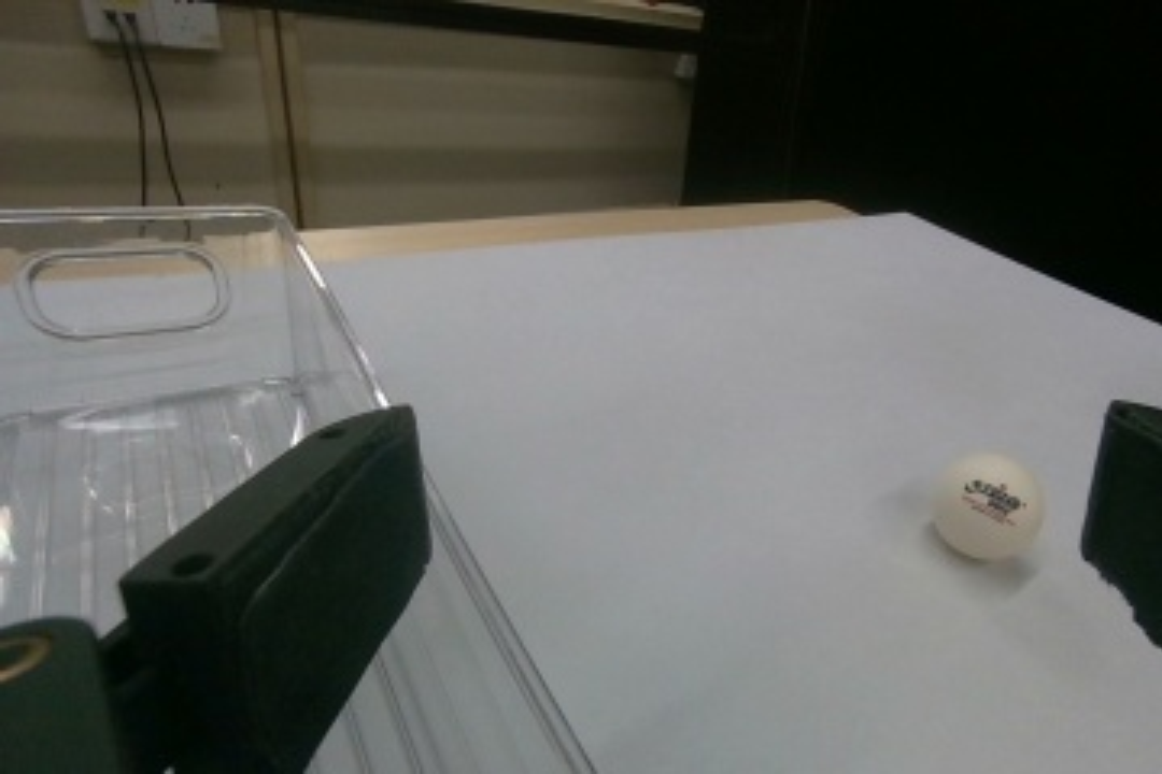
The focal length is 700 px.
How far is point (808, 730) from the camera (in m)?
0.196
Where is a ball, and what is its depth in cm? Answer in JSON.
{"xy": [989, 504], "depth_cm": 24.4}
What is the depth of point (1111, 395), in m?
0.414
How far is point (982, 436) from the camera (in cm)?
34.8
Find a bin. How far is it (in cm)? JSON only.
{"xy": [166, 424], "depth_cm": 25.4}
